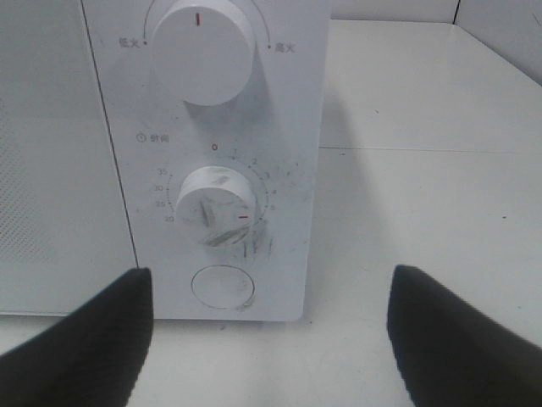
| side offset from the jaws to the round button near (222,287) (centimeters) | 2.6 to the left |
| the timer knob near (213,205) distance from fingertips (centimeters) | 7.6 |
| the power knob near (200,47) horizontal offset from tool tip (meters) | 0.024 to the left |
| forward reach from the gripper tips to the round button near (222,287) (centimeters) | 10.4 |
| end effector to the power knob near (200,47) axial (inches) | 2.3 |
